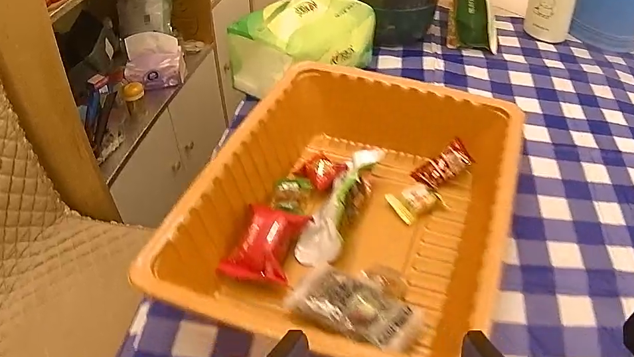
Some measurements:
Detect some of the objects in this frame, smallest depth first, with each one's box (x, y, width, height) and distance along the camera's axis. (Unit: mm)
clear plastic snack packet: [285, 265, 137, 87], 314 mm
wrapped candy: [362, 265, 45, 35], 338 mm
red snack packet: [216, 205, 95, 82], 342 mm
wrapped candy: [295, 150, 89, 117], 357 mm
wrapped candy: [270, 177, 41, 37], 394 mm
wrapped candy: [385, 183, 60, 42], 400 mm
red snack packet: [293, 153, 54, 38], 407 mm
red snack packet: [411, 138, 62, 51], 421 mm

